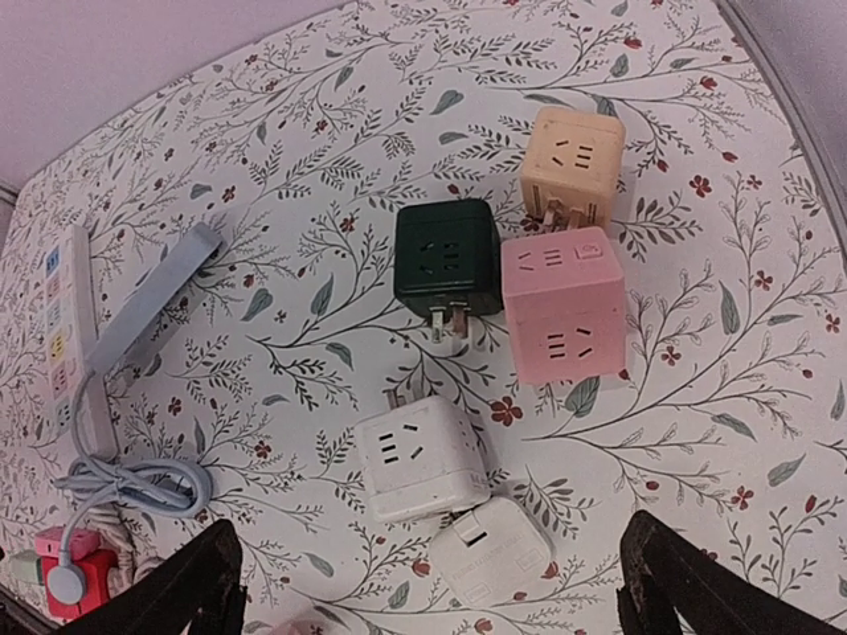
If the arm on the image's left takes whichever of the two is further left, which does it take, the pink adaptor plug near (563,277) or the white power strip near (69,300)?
the white power strip
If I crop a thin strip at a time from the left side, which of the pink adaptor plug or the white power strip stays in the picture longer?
the pink adaptor plug
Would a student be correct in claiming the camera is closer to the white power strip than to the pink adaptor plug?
no
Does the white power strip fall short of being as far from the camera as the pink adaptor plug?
no
